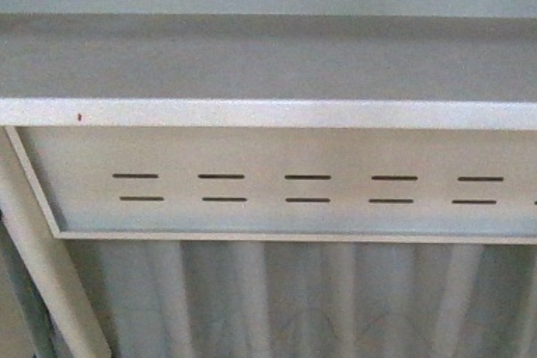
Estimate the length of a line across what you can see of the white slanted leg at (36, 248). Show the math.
Real span: about 4.2 cm
Edges: (21, 257), (57, 238)
Span in the image = sqrt((57 - 21)^2 + (257 - 238)^2) = 41 px
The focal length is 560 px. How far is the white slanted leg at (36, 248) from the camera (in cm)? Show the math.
Depth = focal length * real span / span in the image = 560 * 4.2 / 41 = 57.4 cm
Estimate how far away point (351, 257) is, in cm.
68.9
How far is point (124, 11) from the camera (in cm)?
54.3
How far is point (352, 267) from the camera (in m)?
0.698
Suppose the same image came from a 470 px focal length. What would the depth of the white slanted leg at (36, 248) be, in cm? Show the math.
Depth = focal length * real span / span in the image = 470 * 4.2 / 41 = 48.1 cm
